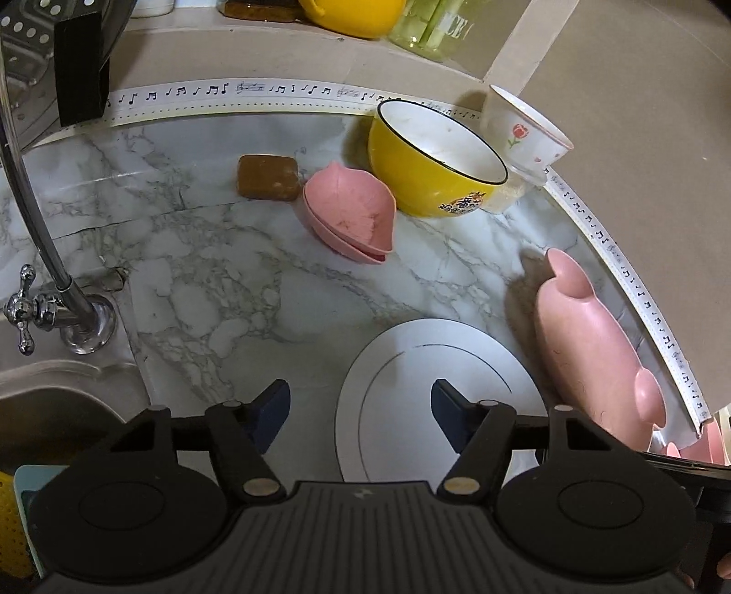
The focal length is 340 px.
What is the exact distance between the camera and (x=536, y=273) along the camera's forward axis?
34.2cm

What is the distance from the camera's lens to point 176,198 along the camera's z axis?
0.733ft

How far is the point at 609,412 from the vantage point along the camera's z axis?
0.850 ft

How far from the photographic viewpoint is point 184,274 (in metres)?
0.195

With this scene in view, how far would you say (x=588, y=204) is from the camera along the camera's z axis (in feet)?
1.110

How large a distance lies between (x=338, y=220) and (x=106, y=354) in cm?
18.0

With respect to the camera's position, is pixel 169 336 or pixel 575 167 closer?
pixel 169 336

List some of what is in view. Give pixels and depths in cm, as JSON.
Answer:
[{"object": "white plate", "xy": [407, 400], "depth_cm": 19.7}, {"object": "marble counter", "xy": [205, 283], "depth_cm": 19.7}, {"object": "yellow bowl", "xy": [434, 168], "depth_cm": 23.4}]

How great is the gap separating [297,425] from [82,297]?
0.472 feet

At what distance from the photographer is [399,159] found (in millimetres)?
246

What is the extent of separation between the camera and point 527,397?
223 mm

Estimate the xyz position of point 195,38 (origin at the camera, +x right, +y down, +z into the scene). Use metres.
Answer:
(-0.118, -0.189, 0.166)

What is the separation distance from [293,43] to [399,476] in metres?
0.312

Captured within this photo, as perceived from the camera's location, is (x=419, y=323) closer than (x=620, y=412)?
Yes

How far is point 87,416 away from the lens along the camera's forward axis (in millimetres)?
148

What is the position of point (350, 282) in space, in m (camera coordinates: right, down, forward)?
(-0.008, -0.015, 0.239)

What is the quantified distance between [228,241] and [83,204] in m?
0.129

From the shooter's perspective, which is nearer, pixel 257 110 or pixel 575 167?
pixel 257 110
